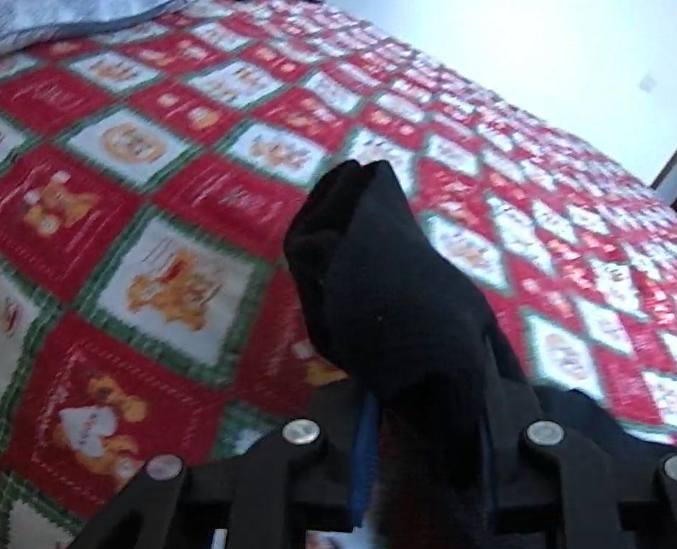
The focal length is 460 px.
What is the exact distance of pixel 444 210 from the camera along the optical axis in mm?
452

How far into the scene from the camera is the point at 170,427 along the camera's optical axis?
0.624 feet

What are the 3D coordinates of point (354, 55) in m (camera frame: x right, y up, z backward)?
(0.019, 0.429, -0.824)

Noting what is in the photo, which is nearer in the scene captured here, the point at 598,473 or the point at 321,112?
the point at 598,473

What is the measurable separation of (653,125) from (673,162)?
12.04 inches

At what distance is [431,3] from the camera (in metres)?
1.980

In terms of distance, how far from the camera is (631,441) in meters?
0.272

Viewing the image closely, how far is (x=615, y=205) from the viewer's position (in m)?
0.924

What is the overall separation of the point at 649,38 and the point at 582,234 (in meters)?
2.103

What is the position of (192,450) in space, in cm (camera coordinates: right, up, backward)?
(-6.8, -7.9, -18.7)

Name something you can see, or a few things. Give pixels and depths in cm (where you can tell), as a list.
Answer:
- quilted cotton-looking bedspread [67,186]: 25.0 cm
- black pants [379,267]

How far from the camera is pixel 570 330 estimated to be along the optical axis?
38.4 centimetres

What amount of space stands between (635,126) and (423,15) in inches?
54.35

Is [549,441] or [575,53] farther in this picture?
[575,53]

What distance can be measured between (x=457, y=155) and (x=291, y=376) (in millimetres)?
475

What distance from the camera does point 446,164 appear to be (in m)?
0.568

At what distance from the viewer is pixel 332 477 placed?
0.072 m
